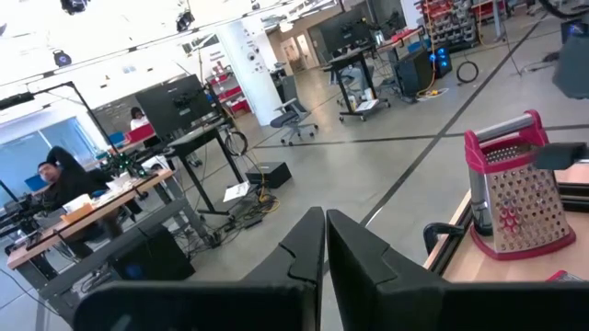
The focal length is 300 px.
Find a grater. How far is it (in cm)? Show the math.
Pixel: (520, 230)
Endpoints: (492, 126), (529, 257)
Size in pixels = sqrt((529 - 492)^2 + (257 - 126)^2) = 136 px
Real size: about 24.5 cm
Distance from the camera = focal length * real size / size in pixels = 300 * 24.5 / 136 = 54.0 cm
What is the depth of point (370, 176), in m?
2.858
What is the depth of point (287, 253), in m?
0.071
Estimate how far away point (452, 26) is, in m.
4.831
